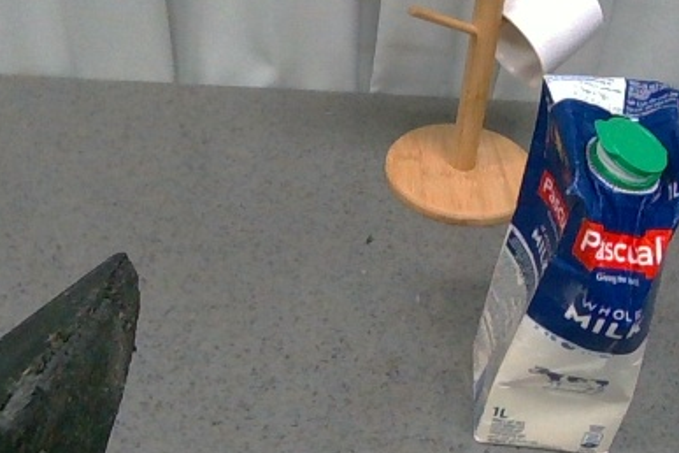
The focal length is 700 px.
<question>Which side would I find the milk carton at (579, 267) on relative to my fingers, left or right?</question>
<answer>To center on the milk carton at (579, 267), the arm must translate right.</answer>
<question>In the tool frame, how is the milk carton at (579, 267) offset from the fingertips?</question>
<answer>Using the gripper's own axes, the move from the fingertips to the milk carton at (579, 267) is 8.3 cm to the right, 12.1 cm down and 15.1 cm forward.</answer>
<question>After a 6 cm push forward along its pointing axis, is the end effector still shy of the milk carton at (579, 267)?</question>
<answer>yes</answer>
